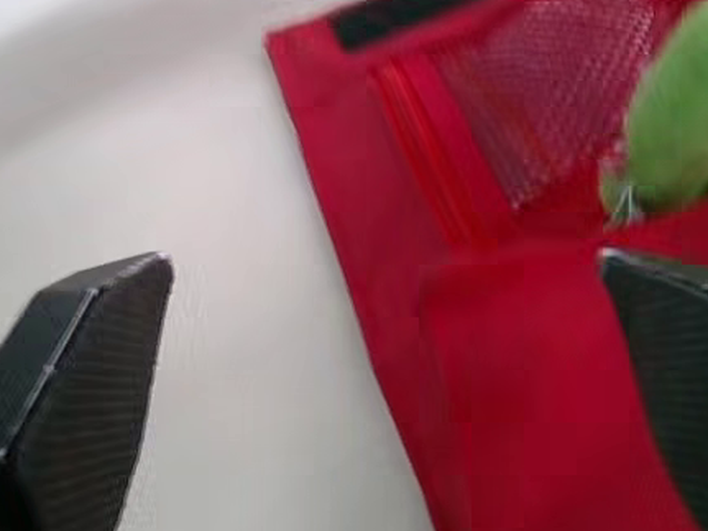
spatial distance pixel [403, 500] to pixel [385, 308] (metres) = 0.05
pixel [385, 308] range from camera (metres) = 0.20
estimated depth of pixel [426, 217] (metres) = 0.21
